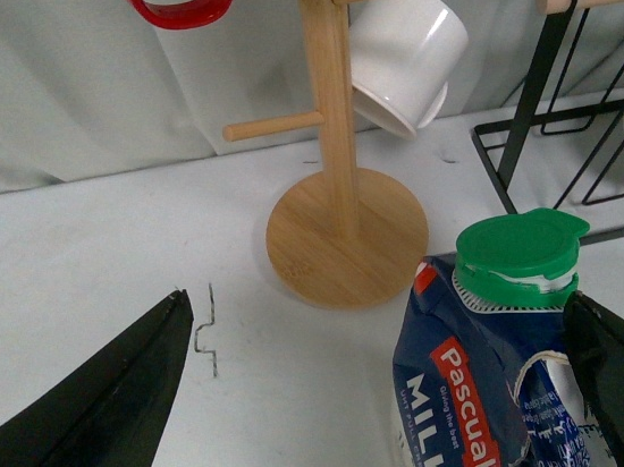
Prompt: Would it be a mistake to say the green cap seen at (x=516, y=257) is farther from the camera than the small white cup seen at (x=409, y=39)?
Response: yes

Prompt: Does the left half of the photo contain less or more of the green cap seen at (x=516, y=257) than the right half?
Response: less

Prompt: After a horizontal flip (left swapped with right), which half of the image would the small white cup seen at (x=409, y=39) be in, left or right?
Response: left

